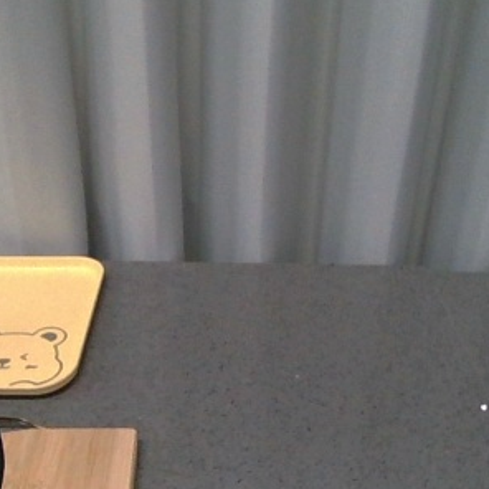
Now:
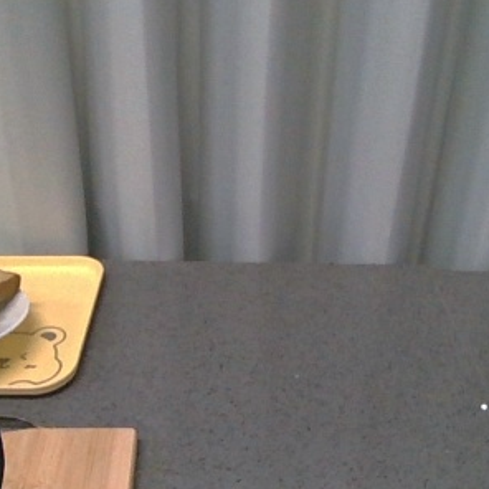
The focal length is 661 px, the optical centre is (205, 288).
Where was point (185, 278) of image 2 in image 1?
[186, 279]
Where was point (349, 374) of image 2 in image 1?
[349, 374]
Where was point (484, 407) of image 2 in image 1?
[484, 407]
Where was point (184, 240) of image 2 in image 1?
[184, 241]
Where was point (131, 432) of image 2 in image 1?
[132, 432]
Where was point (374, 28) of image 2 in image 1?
[374, 30]
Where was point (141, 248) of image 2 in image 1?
[141, 249]
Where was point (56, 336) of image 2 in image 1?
[57, 336]
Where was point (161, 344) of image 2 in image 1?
[161, 344]
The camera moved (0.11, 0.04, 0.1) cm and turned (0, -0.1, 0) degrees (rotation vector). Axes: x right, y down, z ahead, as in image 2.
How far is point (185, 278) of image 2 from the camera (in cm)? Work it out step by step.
In image 1: (186, 279)
Lens distortion: small
With the camera's turn undone = (186, 279) rotated by (0, 0.1, 0) degrees = (187, 279)
Shift in x = 187 - 185 = 2 px, too small to triangulate
Depth by eye ≈ 72.3 cm
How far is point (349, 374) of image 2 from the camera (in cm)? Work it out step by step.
In image 1: (349, 374)
Lens distortion: small
With the camera's turn undone = (349, 374) rotated by (0, 0.1, 0) degrees = (350, 374)
Shift in x = 350 - 349 = 1 px, too small to triangulate
Depth by eye ≈ 57.0 cm
